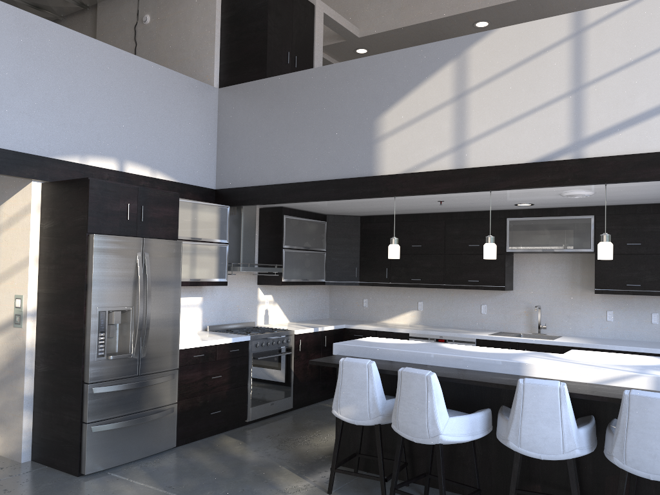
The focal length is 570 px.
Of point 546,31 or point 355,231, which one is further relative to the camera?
point 355,231

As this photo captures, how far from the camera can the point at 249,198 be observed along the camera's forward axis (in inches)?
231

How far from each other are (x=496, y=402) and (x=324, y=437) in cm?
198

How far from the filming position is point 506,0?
6.43 metres

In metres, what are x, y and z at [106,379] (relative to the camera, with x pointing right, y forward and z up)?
(-1.66, 4.25, -0.92)

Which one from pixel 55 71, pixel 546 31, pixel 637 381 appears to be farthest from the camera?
pixel 55 71

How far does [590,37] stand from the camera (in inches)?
164

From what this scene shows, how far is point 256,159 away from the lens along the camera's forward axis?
5.86 meters

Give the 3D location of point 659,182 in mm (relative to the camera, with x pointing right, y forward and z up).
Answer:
(2560, 4438, 577)

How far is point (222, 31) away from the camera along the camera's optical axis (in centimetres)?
626

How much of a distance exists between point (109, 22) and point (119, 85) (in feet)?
8.82

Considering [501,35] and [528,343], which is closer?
[501,35]

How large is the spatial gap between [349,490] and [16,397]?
269 centimetres

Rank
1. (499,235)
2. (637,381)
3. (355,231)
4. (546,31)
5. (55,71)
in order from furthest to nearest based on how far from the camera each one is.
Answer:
(355,231) → (499,235) → (55,71) → (546,31) → (637,381)

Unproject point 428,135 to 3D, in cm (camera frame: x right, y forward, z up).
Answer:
(83, 484, 103)

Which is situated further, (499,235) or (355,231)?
(355,231)

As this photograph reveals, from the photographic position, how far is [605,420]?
350 centimetres

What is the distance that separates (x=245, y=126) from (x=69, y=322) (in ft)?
8.94

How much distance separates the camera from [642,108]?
397cm

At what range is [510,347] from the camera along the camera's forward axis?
19.8 ft

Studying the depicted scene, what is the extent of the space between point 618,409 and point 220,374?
10.9 ft

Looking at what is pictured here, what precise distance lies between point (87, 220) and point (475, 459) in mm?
3183

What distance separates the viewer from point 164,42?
6.66 meters
